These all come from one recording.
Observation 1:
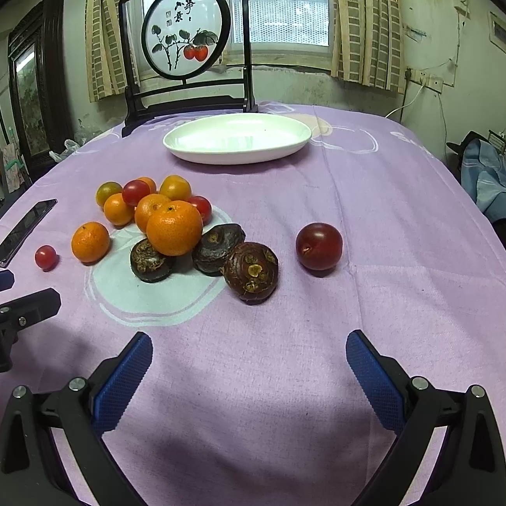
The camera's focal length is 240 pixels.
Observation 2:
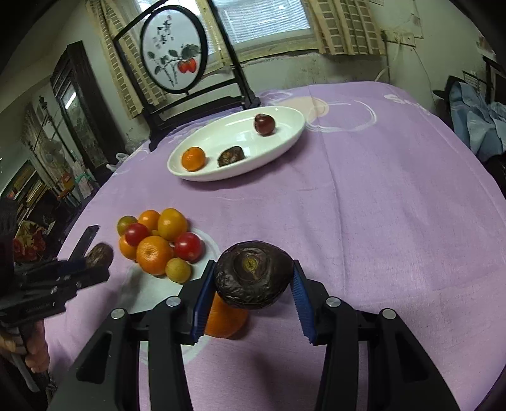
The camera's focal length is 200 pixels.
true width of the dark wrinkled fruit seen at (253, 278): 2in
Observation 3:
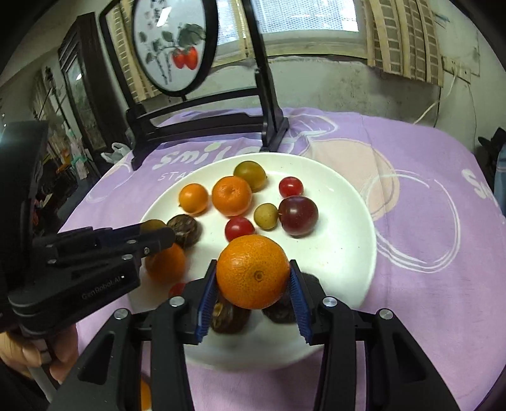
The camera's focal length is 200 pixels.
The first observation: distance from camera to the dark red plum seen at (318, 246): 7in
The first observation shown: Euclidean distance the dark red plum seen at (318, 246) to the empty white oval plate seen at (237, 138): 13in
